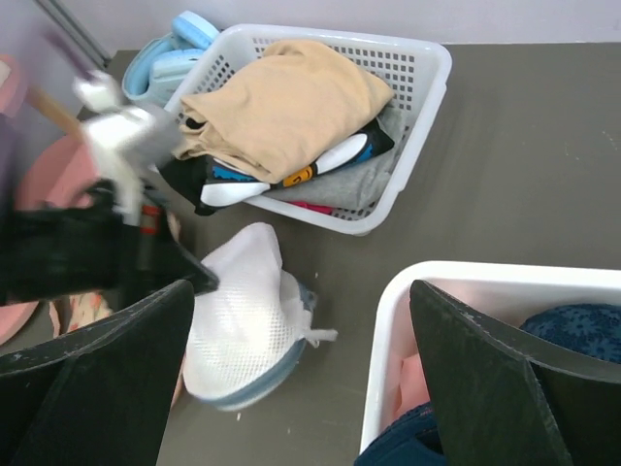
From the lens, point (569, 78) is about 503 mm away.
The Euclidean distance from point (569, 78) to point (567, 353) measures 565 mm.
In camera coordinates, point (339, 292) has a depth of 462 mm.
Of point (567, 353) and point (182, 46), the camera is closer to point (567, 353).
Point (279, 110) lies at roughly 467 mm from the camera.
The Euclidean distance from point (339, 292) to point (198, 18) measures 512 mm.
